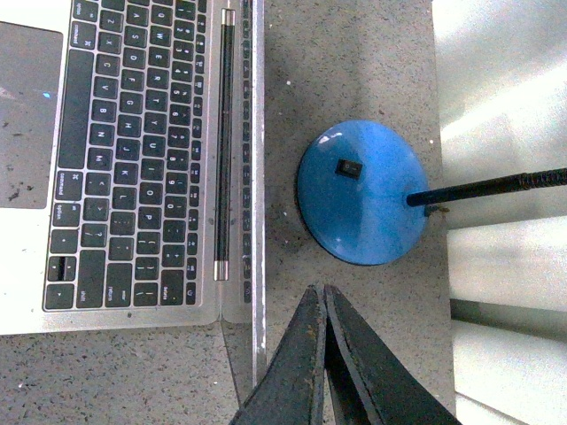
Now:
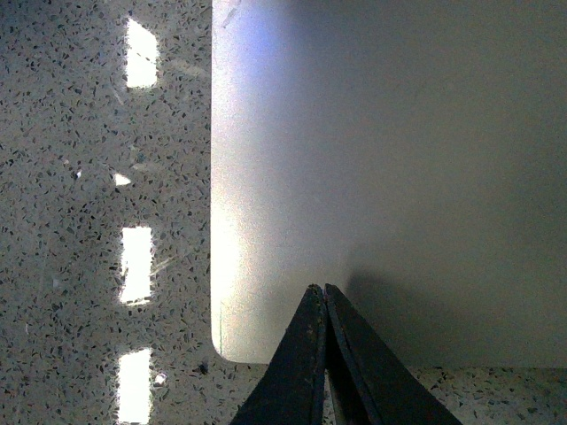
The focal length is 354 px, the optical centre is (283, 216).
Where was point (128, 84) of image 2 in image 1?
out of view
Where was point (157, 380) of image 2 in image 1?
out of view
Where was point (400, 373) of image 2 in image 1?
on the gripper
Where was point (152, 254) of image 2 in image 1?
out of view
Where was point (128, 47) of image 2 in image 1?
out of view
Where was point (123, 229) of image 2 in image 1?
out of view
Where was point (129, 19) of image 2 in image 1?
out of view
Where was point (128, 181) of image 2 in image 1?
out of view
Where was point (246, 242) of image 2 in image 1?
out of view
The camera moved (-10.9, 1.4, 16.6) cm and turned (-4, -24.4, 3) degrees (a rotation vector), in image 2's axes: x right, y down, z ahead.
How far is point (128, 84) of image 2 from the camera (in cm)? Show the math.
Same point in image 1: out of view, so can't triangulate
Estimated depth ≈ 15.0 cm
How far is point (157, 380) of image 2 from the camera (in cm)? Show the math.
Same point in image 1: out of view, so can't triangulate
Estimated depth ≈ 13.9 cm
